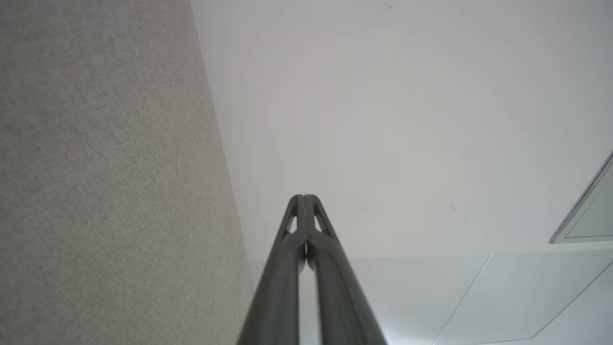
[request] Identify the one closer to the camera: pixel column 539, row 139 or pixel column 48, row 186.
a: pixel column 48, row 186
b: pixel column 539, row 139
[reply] a: pixel column 48, row 186
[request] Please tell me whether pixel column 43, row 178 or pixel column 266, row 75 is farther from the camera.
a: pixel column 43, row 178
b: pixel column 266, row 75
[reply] b: pixel column 266, row 75
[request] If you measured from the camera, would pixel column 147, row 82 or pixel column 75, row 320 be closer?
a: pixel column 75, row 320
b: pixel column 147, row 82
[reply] a: pixel column 75, row 320
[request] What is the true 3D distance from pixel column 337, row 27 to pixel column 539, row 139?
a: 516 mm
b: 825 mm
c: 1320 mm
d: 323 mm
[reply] a: 516 mm
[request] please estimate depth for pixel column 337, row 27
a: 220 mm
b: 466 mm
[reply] b: 466 mm
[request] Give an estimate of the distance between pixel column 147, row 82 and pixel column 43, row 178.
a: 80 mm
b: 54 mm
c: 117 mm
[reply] c: 117 mm
